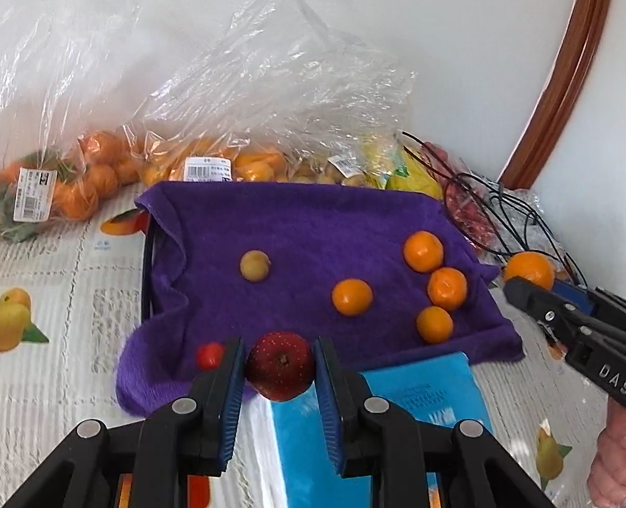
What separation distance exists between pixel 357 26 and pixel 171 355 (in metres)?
0.415

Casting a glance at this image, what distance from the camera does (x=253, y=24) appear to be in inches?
8.47

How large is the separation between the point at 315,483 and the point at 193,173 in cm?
29.8

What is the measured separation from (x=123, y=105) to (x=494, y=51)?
561mm

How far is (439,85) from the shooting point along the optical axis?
1.415 ft

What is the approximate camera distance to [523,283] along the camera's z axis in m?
0.163

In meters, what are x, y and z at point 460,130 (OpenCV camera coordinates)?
(0.279, -0.229, 0.514)

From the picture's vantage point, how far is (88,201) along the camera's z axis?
0.258 meters

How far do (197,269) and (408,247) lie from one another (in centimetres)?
21.5

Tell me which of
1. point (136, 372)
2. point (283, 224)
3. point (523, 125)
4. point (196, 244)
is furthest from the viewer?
point (523, 125)

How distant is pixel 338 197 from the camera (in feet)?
1.175

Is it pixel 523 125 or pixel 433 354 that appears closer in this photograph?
pixel 433 354

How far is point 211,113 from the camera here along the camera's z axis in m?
0.282

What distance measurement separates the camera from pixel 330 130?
351 millimetres

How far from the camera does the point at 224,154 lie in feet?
1.010

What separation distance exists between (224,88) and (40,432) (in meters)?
0.333

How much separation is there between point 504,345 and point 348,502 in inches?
9.54

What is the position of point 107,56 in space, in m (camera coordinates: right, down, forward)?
(-0.202, -0.208, 0.227)

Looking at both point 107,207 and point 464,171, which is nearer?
point 107,207

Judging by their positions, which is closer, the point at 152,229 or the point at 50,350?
the point at 50,350

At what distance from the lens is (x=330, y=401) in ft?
0.261

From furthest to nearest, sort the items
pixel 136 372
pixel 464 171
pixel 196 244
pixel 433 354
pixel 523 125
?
pixel 523 125
pixel 464 171
pixel 196 244
pixel 433 354
pixel 136 372

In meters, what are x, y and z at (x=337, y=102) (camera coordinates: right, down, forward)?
(0.031, -0.173, 0.336)
